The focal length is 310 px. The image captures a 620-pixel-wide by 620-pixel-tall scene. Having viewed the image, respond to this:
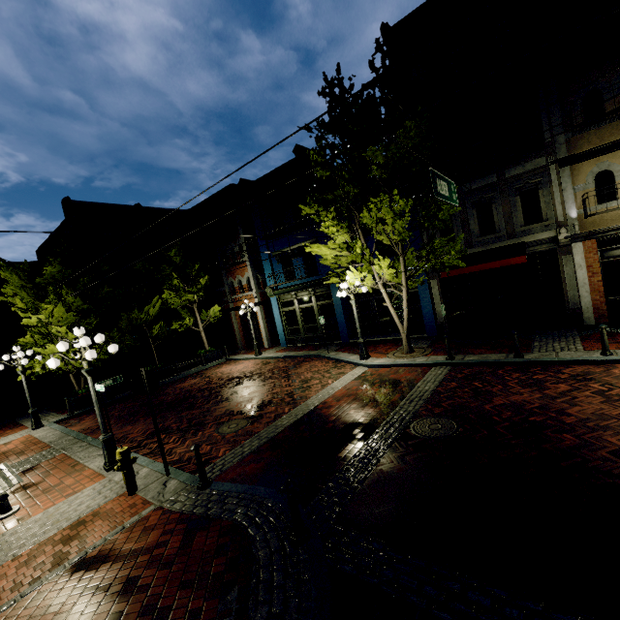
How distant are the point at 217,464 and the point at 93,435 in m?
7.16

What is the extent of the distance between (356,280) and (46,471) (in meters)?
11.8

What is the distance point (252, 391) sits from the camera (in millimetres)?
12602

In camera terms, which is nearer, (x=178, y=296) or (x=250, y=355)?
(x=178, y=296)

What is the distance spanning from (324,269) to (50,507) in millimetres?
15095

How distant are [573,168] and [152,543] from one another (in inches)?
651

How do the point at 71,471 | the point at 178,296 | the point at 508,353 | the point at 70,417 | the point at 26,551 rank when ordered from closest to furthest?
the point at 26,551
the point at 71,471
the point at 508,353
the point at 70,417
the point at 178,296

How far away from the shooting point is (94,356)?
7332 mm

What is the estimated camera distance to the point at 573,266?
11.8 metres

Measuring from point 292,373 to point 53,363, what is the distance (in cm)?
881

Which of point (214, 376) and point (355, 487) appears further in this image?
point (214, 376)

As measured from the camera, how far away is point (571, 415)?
621cm

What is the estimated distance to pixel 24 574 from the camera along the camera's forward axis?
484 centimetres

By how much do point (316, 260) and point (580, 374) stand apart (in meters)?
13.6

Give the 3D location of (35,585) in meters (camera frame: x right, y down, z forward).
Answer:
(-4.01, 4.03, 4.53)

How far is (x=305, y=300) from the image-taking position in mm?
19828

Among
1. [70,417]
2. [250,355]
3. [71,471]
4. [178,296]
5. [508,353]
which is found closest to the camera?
[71,471]

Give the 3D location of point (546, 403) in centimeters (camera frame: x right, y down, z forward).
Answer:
(523, 206, 685)

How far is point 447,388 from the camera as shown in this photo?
8773mm

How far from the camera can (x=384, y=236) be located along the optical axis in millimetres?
12445

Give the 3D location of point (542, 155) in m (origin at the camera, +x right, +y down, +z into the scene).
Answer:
(8.85, -5.87, 11.78)

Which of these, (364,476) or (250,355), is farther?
(250,355)

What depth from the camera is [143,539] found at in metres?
5.06
